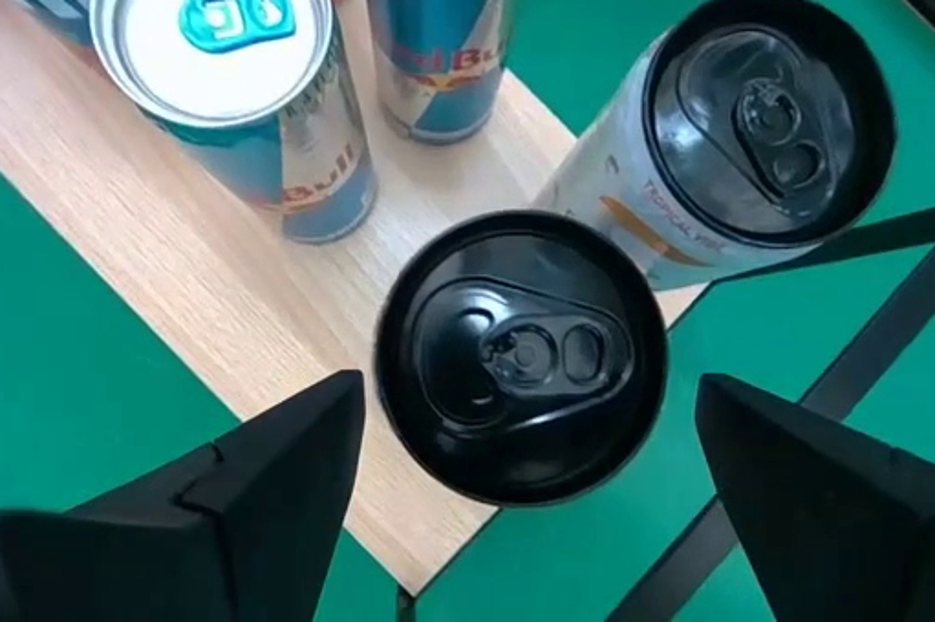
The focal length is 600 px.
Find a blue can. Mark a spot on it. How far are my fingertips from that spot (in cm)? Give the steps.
Where the fingertips would meet: pixel (536, 398), depth ≈ 10.9 cm
Blue can: pixel (438, 2), depth ≈ 16.4 cm
Forward = object depth − fingertip depth = 16.4 − 10.9 = 5.5 cm
Right of the fingertips ≈ -2.2 cm
Down from the fingertips ≈ -10.0 cm
Distance = √(forward² + right² + down²) = √(5.5² + (-2.2)² + (-10.0)²) = 11.6 cm
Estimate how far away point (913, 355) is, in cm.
33.0
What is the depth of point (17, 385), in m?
0.280
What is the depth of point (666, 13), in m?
0.338
